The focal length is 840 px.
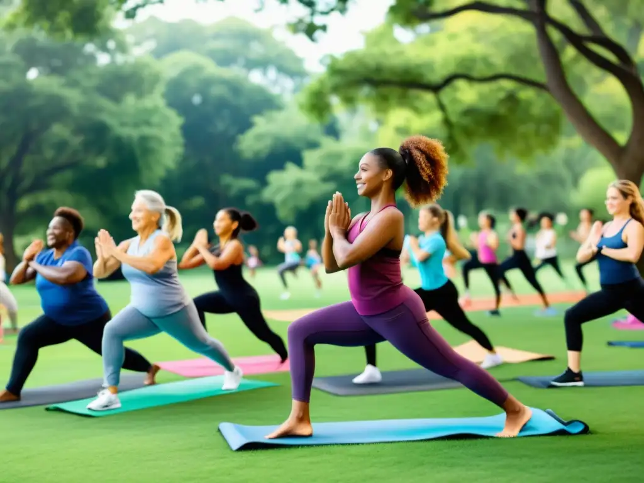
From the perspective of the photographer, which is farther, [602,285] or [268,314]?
[268,314]

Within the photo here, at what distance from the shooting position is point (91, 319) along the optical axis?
6727mm

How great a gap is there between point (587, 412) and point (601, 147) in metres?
9.43

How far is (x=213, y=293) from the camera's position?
27.0ft

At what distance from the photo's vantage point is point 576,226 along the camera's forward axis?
42875 millimetres

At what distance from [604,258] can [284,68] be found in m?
59.8

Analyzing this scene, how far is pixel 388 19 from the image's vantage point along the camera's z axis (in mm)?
16766

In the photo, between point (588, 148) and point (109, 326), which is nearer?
point (109, 326)

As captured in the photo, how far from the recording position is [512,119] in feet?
67.4

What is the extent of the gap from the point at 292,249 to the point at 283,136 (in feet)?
88.9

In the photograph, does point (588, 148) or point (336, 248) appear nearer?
point (336, 248)

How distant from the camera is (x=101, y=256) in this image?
20.6 ft

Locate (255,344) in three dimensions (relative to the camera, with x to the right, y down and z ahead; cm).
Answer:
(-86, 132, 1082)

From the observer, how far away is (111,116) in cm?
3144

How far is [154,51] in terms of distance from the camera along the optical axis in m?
68.1

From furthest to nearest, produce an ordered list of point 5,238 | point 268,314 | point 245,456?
point 5,238 → point 268,314 → point 245,456

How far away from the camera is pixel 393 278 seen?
4.98 meters

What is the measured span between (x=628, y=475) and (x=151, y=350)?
282 inches

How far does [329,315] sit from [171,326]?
6.18 ft

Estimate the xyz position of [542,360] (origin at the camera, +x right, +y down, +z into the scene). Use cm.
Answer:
(232, 125, 883)

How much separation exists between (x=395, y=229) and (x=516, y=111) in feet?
54.1

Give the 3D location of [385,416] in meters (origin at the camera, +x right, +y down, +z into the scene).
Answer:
(0.46, 1.26, 6.05)

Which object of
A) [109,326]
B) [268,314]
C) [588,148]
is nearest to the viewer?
[109,326]
